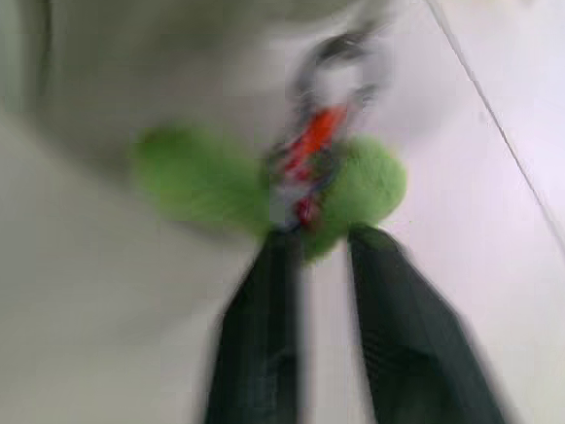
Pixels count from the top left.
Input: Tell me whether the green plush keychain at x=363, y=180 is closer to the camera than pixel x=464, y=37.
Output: Yes
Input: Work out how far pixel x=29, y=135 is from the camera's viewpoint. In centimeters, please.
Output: Roughly 10.4 cm
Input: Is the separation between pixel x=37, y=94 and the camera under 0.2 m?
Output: Yes
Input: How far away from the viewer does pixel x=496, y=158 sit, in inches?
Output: Roughly 8.6 in
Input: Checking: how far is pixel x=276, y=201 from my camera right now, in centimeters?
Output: Roughly 10.0 cm
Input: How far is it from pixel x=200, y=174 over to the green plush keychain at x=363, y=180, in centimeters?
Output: Roughly 4.2 cm
